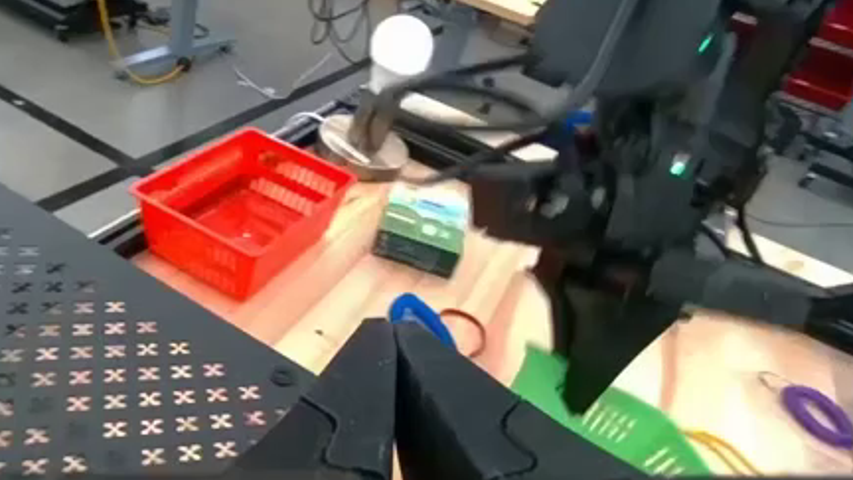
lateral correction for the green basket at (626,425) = right
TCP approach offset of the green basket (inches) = 9.5
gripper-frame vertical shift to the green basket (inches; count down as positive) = 7.5
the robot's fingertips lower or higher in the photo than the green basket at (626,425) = higher
